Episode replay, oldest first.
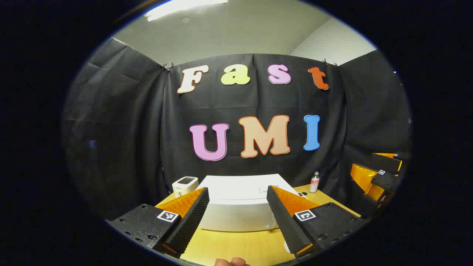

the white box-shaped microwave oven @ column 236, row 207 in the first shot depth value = 32.1 centimeters.
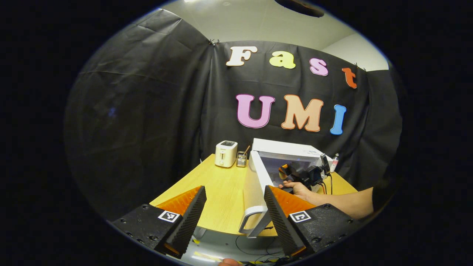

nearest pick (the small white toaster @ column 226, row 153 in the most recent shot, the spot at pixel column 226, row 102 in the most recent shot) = The small white toaster @ column 226, row 153 in the most recent shot.
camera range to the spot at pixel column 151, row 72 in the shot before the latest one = 66.7 centimeters.
